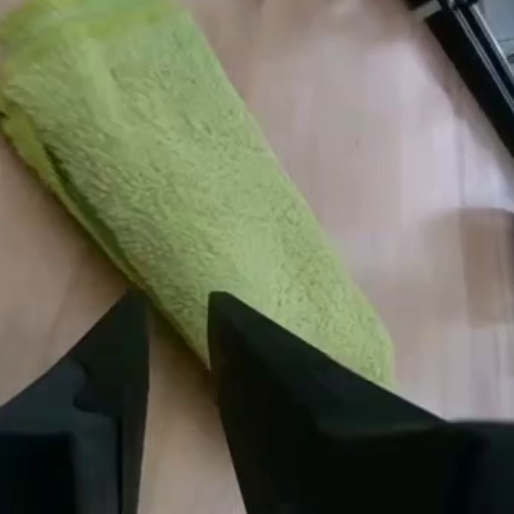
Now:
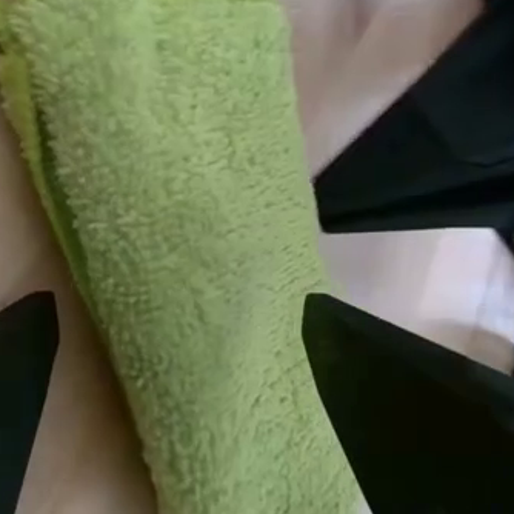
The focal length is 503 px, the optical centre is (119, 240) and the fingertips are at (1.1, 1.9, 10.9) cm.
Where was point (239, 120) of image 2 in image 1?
[188, 103]
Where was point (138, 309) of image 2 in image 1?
[166, 258]
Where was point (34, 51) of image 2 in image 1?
[31, 108]
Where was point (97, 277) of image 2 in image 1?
[128, 247]
